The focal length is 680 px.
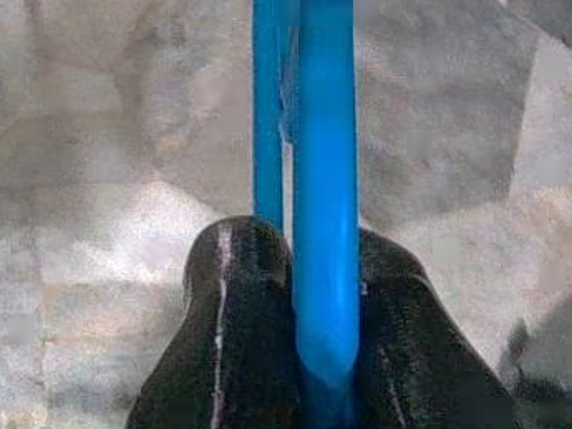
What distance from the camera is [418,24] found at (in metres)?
1.096

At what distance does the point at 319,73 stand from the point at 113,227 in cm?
82.9

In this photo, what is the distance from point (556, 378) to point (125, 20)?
0.835m

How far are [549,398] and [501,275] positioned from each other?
1.523 feet

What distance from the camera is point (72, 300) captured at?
2.695 ft

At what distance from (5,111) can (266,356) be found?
97.5 centimetres

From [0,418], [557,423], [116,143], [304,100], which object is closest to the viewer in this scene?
[304,100]

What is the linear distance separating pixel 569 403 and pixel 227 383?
17.10 inches

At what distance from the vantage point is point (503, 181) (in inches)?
38.09

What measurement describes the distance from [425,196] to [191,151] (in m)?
0.331

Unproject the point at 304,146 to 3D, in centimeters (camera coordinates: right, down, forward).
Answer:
(0.2, -0.7, 7.3)

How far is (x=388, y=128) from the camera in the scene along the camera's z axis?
3.264 feet

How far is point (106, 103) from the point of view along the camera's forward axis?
957mm

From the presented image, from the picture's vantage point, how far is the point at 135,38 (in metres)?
1.013

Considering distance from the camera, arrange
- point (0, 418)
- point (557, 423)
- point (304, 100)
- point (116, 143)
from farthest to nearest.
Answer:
point (116, 143) → point (0, 418) → point (557, 423) → point (304, 100)

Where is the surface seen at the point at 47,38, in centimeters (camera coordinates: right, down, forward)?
(-36.5, -26.8, 100.4)

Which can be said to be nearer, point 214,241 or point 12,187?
point 214,241

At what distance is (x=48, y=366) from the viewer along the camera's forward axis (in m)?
0.781

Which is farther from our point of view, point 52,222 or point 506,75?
point 506,75

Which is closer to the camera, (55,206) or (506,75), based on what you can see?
(55,206)

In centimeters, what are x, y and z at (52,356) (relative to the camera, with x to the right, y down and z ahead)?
(-27.9, 17.0, 78.8)

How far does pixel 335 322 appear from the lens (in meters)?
0.067

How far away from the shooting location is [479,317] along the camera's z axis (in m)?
0.861
